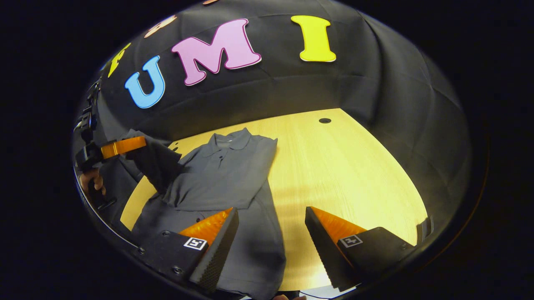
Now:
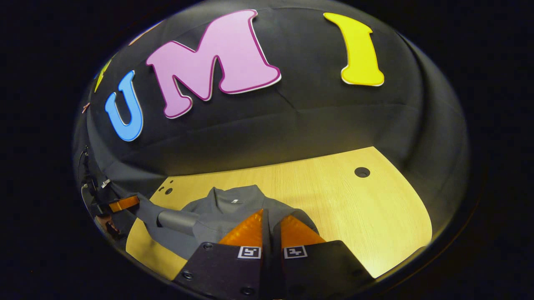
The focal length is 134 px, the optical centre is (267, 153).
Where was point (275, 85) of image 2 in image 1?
[258, 64]
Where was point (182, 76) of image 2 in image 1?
[200, 59]
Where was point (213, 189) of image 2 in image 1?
[214, 135]
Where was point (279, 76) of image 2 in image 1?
[260, 59]
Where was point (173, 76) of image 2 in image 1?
[194, 59]
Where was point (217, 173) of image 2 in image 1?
[217, 130]
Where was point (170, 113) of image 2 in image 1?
[189, 82]
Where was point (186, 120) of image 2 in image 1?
[199, 86]
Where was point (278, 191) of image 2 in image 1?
[262, 132]
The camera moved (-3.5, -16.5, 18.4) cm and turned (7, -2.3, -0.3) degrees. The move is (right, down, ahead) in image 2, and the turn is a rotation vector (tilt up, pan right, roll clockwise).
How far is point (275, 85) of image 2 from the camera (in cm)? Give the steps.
Same point in image 1: (258, 64)
Lens distortion: too large to triangulate
Depth ≈ 28.6 cm
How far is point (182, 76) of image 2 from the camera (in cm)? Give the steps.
Same point in image 1: (200, 59)
Lens distortion: too large to triangulate
Depth ≈ 24.0 cm
